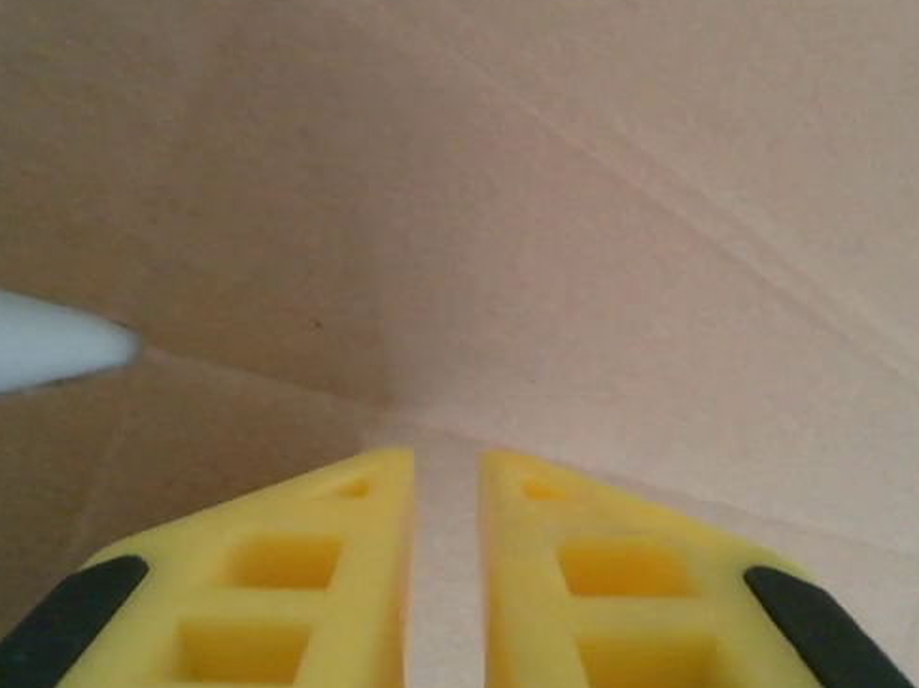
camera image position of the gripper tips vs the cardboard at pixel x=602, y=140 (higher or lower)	lower
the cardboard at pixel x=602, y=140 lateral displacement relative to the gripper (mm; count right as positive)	23
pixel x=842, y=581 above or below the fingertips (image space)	below
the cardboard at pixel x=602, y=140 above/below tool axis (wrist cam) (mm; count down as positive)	-31
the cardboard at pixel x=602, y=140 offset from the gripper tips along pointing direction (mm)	42
